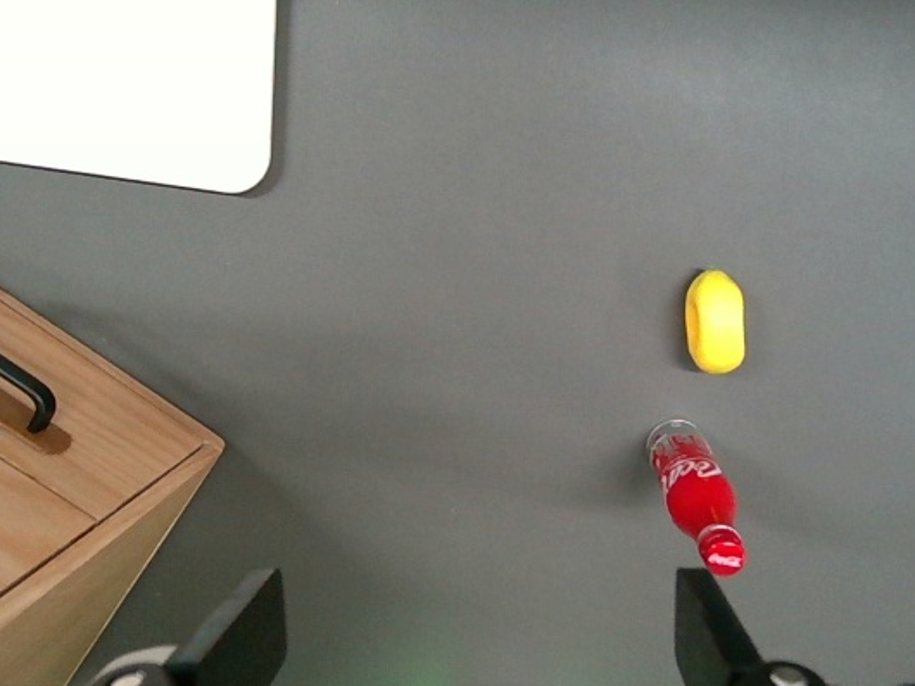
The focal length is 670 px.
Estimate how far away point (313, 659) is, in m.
0.68
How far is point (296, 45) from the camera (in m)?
0.53
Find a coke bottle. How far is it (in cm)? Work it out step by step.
Pixel: (698, 501)
Endpoints: (668, 513), (730, 482)
Size in pixels = sqrt((730 - 668)**2 + (513 - 482)**2) = 69 px
Real size ~ 5.2 cm
Distance = focal length * real size / size in pixels = 670 * 5.2 / 69 = 50.5 cm
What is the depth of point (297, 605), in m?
0.66
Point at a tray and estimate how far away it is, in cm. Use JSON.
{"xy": [214, 128], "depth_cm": 54.3}
